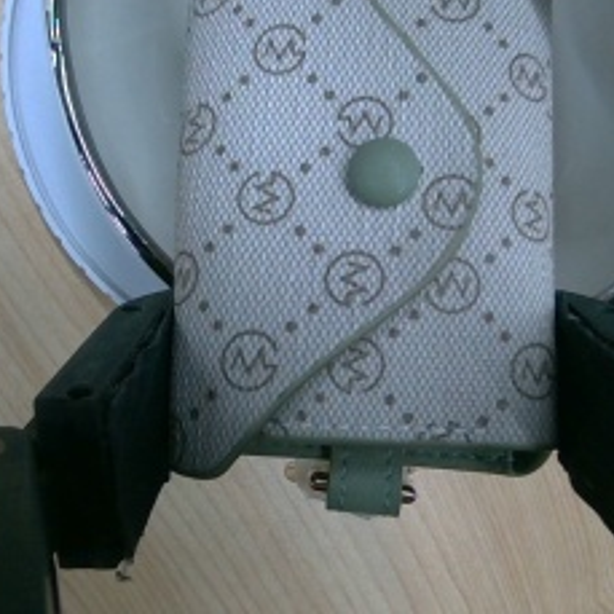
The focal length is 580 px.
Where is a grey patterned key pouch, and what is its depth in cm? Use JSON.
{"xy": [365, 269], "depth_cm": 8.2}
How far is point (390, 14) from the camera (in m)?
0.085
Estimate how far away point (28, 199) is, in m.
0.167
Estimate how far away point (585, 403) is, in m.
0.081
